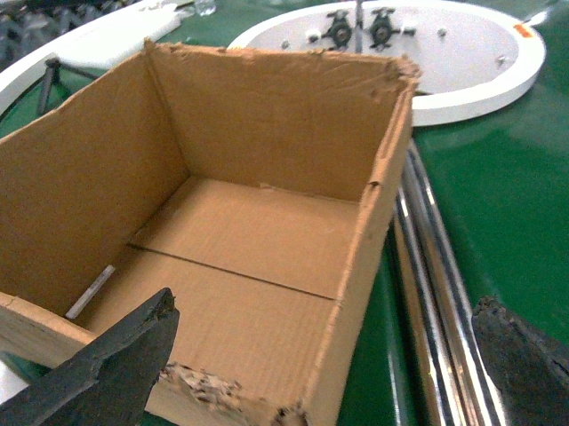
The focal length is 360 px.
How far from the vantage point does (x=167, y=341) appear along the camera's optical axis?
0.310ft

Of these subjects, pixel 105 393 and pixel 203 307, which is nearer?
pixel 105 393

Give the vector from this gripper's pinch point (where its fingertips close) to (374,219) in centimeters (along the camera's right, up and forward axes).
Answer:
(4.5, 2.3, 12.9)

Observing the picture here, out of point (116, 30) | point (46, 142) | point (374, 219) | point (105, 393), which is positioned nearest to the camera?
point (105, 393)

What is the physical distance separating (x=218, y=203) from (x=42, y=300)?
0.23 m

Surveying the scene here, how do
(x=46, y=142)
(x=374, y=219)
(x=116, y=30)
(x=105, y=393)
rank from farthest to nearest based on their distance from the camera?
(x=116, y=30)
(x=46, y=142)
(x=374, y=219)
(x=105, y=393)

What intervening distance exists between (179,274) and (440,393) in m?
0.29

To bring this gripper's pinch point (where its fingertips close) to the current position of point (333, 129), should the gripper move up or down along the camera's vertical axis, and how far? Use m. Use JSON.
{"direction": "up", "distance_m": 0.124}

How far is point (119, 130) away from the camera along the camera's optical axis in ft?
1.34

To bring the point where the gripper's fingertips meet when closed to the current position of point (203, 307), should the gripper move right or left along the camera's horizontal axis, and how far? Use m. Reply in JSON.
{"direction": "left", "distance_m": 0.103}

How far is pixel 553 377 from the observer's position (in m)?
0.07

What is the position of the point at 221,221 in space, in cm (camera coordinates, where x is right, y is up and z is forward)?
(-9.2, -0.1, 47.0)

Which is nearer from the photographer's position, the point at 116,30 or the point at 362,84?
the point at 362,84

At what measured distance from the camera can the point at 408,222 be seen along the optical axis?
450mm

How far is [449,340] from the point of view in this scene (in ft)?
1.12

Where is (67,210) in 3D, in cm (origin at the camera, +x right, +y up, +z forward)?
(-23.3, 1.0, 36.8)

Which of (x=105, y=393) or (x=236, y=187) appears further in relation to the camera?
(x=236, y=187)

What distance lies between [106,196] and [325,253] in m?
0.26

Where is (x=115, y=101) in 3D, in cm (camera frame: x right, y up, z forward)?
(-19.6, 13.2, 39.4)

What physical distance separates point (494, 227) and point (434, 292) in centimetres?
13.2

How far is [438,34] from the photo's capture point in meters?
0.89

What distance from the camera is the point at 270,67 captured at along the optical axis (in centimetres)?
36.9

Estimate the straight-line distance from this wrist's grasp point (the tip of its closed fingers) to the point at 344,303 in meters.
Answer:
0.07

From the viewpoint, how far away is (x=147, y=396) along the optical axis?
8.7cm

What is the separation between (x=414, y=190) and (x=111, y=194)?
387mm

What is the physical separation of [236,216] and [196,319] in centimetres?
15.3

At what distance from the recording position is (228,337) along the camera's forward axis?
35.3 cm
